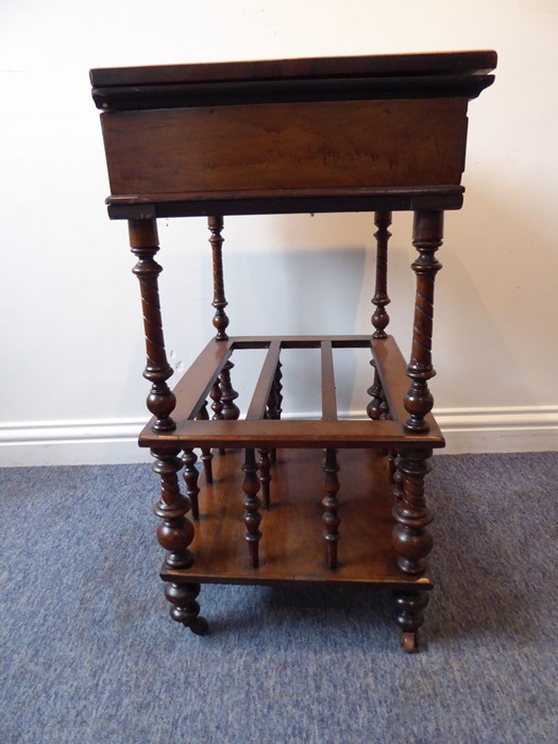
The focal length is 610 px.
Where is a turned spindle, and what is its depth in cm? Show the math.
Location: (423, 318)
Endpoints: (417, 433), (429, 212)
Size in pixels = √((429 - 417)² + (433 - 212)²) = 221 px
Real size ≈ 25.0 cm
Distance from the camera = focal length × real size / size in pixels = 610 × 25.0 / 221 = 69.0 cm
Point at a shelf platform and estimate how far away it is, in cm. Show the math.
Location: (299, 524)
Endpoints: (163, 567), (392, 520)
Size in pixels = √((392 - 163)² + (567 - 520)²) = 234 px
Real size ≈ 33.7 cm
Distance from the camera = focal length × real size / size in pixels = 610 × 33.7 / 234 = 87.9 cm
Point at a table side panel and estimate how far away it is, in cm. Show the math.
Location: (286, 146)
Endpoints: (107, 152), (465, 139)
Size in pixels = √((465 - 107)² + (152 - 139)²) = 358 px
Real size ≈ 37.5 cm
Distance from the camera = focal length × real size / size in pixels = 610 × 37.5 / 358 = 63.9 cm
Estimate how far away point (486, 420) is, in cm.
124.7
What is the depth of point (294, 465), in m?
1.049
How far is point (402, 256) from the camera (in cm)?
114.3
